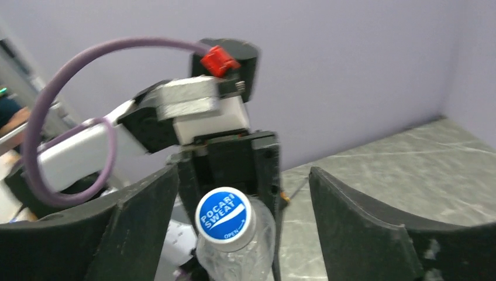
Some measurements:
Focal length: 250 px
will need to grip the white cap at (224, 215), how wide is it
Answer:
1.3 inches
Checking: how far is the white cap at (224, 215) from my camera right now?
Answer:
5.1 inches
